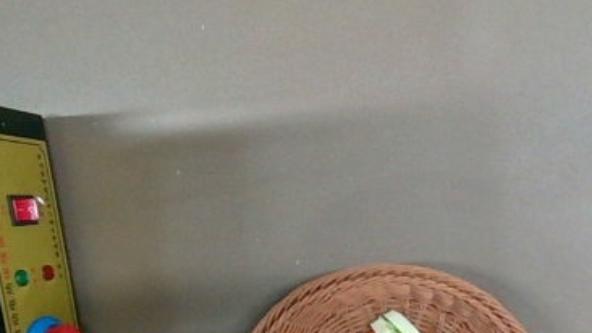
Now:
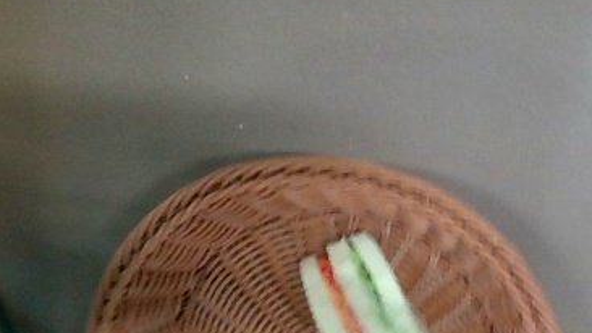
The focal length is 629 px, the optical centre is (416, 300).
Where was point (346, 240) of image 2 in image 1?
[382, 317]
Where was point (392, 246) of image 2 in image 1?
[412, 315]
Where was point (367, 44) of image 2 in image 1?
[367, 192]
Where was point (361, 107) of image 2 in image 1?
[372, 231]
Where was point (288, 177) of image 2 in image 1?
[338, 284]
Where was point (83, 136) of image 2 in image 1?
[196, 293]
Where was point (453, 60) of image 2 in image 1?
[423, 189]
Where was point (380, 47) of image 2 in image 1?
[376, 192]
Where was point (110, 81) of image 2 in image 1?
[209, 254]
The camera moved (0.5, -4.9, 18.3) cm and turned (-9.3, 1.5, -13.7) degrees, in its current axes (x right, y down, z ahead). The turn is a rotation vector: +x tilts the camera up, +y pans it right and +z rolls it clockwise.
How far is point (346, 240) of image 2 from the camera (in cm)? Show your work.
Match in image 1: (382, 317)
Lens distortion: small
Without the rotation = (382, 317) rotated by (9.3, -1.5, 13.7) degrees = (374, 205)
Disparity in y = 205 − 240 = -35 px
Pixels from centre = 205 − 300 = -95 px
Depth = (focal length × move down − pixels from centre × move ahead) ÷ disparity = (629 × (-4.9) − (-95) × 18.3) ÷ (-35) = (-3082.1 − (-1738.5)) ÷ (-35) = -1343.6 ÷ (-35) = 38.4 cm
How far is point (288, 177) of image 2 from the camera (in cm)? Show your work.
Match in image 1: (338, 284)
Lens distortion: small
Without the rotation = (338, 284) rotated by (9.3, -1.5, 13.7) degrees = (338, 161)
Disparity in x = 338 − 288 = 50 px
Pixels from centre = 338 − 416 = -78 px
Depth = (focal length × move right − pixels from centre × move ahead) ÷ disparity = (629 × 0.5 − (-78) × 18.3) ÷ 50 = (314.5 − (-1427.4)) ÷ 50 = 1741.9 ÷ 50 = 34.8 cm
